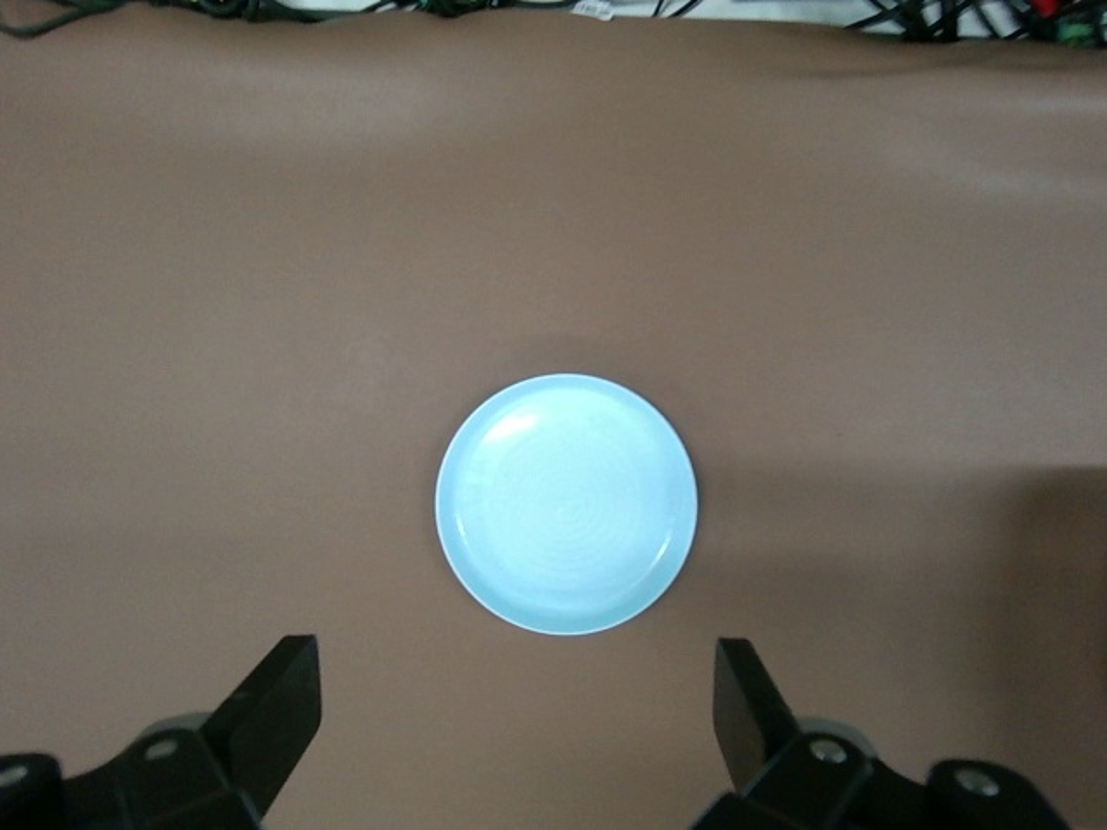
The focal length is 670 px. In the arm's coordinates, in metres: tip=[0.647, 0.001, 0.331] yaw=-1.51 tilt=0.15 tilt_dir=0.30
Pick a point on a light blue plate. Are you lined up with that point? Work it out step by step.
Light blue plate: pixel (566, 483)
Where the gripper would land: (563, 533)
Error right in the image ≈ 0.002 m
Error up in the image ≈ 0.037 m
Image right, in the arm's axes = (cos(yaw), sin(yaw)) = (cos(-1.51), sin(-1.51)) = (0.061, -0.998)
Image up, in the arm's axes = (-sin(yaw), cos(yaw)) = (0.998, 0.061)
Move = error right · image right + error up · image up = 0.002 · (0.061, -0.998) + 0.037 · (0.998, 0.061) = (0.037, 0.000) m
Goal = tip + move = (0.647, 0.001) + (0.037, 0.000) = (0.684, 0.001) m
Length of the move = √(0.037² + 0.000²) = 0.037 m
Lined up (within 0.02 m)? 0.037 ≥ 0.02, so no
